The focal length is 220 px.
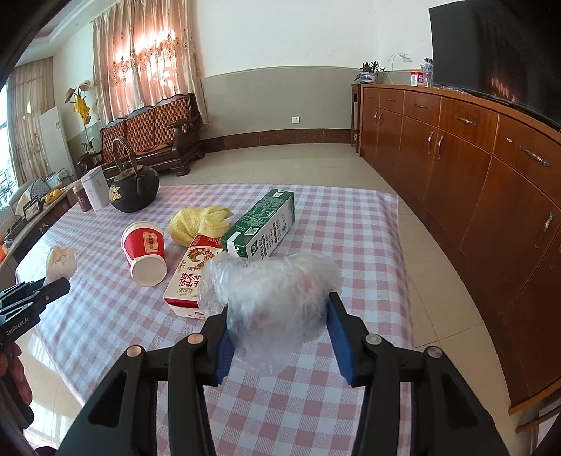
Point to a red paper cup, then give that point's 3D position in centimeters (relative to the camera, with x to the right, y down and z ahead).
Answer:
(146, 251), at (-18.1, 1.2, 24.5)

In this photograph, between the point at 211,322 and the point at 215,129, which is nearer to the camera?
the point at 211,322

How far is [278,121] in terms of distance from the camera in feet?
7.372

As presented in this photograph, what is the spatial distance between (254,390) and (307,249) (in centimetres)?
19.3

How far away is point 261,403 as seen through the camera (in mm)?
145

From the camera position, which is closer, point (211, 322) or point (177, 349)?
point (177, 349)

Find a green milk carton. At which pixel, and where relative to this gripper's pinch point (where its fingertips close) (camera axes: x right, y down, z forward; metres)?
(261, 225), offset (-0.025, -0.057, 0.124)

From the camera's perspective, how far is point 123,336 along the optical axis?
0.194m

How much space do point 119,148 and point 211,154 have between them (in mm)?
1343

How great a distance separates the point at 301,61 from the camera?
176.7cm

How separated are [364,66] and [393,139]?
1140mm

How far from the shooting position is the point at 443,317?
61.7 cm

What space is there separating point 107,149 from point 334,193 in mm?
3263

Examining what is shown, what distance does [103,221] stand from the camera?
0.435 meters

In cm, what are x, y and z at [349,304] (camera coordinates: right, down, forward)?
(7.2, 6.8, 21.8)

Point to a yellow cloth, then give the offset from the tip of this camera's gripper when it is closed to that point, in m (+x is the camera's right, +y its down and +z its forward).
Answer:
(200, 223), offset (-0.115, -0.063, 0.154)

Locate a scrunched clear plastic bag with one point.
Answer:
[274,295]

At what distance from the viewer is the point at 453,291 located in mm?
694

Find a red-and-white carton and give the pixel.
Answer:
[191, 275]

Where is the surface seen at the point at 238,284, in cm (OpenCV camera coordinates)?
(-2.1, 2.0, 10.1)

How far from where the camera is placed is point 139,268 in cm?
23.1

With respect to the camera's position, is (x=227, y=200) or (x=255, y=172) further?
(x=255, y=172)
